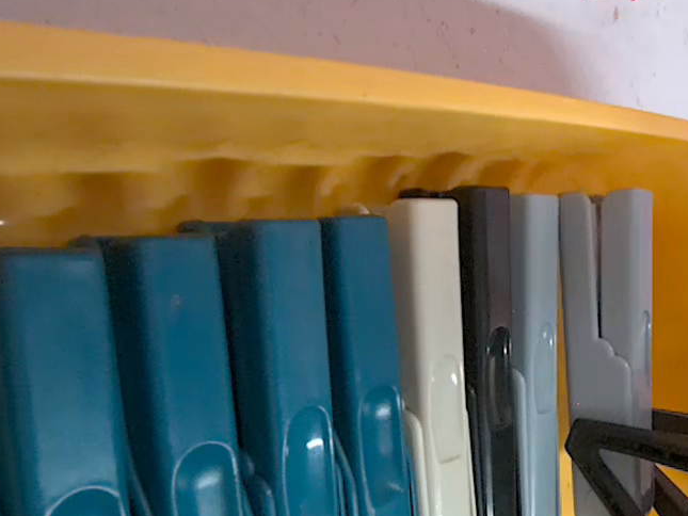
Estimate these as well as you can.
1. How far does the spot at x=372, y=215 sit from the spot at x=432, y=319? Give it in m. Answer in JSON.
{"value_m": 0.036}
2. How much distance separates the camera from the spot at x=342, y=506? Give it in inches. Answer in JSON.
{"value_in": 8.4}
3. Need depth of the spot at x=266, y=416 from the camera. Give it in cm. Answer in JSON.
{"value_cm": 19.7}
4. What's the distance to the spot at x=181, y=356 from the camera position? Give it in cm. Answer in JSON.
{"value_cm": 18.4}
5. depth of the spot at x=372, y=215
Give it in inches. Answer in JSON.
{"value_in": 9.3}
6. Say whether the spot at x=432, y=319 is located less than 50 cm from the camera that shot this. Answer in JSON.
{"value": true}
